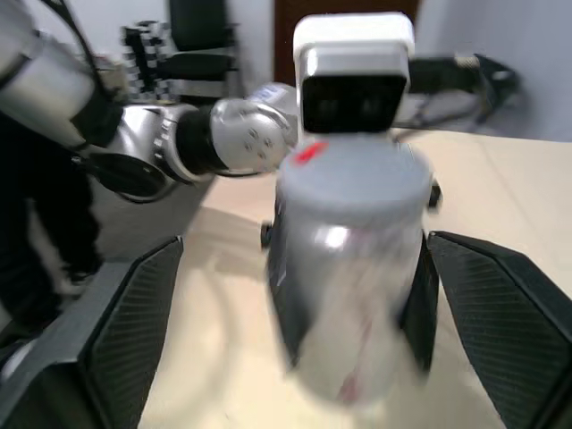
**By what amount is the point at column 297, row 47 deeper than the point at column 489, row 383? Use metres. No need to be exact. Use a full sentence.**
The distance from the camera to the point at column 297, row 47 minus the distance to the point at column 489, row 383 comes out to 0.05 meters.

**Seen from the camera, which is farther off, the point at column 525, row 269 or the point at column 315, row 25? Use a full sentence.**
Measured from the camera, the farther of the point at column 525, row 269 and the point at column 315, row 25 is the point at column 315, row 25.

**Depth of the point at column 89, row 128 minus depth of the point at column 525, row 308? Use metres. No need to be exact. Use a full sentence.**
Seen from the camera, the point at column 89, row 128 lies further off than the point at column 525, row 308 by about 0.22 meters.

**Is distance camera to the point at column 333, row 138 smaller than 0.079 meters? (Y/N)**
N

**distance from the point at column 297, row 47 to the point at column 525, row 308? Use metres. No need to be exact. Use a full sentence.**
The vector from the point at column 297, row 47 to the point at column 525, row 308 has a length of 0.11 meters.

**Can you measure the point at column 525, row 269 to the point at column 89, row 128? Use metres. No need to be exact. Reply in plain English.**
Straight-line distance, the point at column 525, row 269 to the point at column 89, row 128: 0.30 meters.

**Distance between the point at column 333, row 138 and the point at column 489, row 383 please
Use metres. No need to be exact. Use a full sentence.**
In the real scene, the point at column 333, row 138 and the point at column 489, row 383 are separated by 0.10 meters, point to point.

